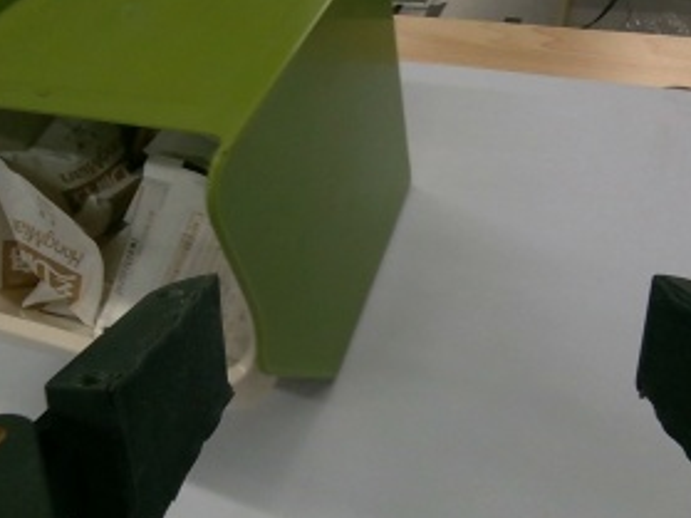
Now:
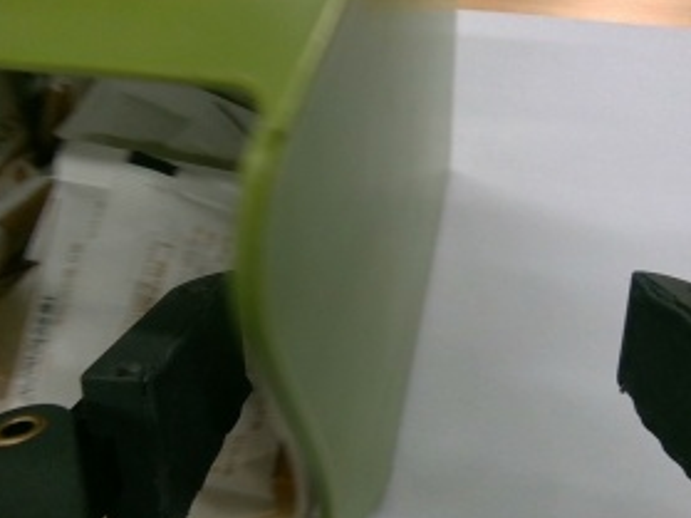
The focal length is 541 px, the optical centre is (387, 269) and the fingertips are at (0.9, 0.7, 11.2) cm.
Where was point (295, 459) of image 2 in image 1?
[248, 319]
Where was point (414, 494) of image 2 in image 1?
[359, 396]
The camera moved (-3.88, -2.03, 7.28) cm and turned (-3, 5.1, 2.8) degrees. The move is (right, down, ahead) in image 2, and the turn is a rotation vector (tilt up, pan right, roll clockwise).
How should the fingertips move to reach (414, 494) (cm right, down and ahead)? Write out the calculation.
Match in image 1: (359, 396)
Lens distortion: small
Corrected for the turn = (359, 396) rotated by (3, -5.1, -2.8) degrees = (317, 370)
Parallax in y = 370 - 494 = -124 px
Pixels from centre = 370 - 269 = 101 px
Depth = (focal length * move down - pixels from centre * move ahead) / parallax = (541 * (-2.03) - 101 * 7.28) / (-124) = (-1098.23 - 735.28) / (-124) = -1833.51 / (-124) = 14.8 cm
Right of the camera = (x - centre x) * depth / focal length = (414 - 387) * 14.8 / 541 = 0.7 cm
Down from the camera = (y - centre y) * depth / focal length = (494 - 269) * 14.8 / 541 = 6.2 cm
Offset = (right, down, depth) - fingertips = (0.7, 6.2, 14.8) - (0.9, 0.7, 11.2) = (-0.2, 5.5, 3.6) cm
If I closed now, would that point be between the fingertips? no
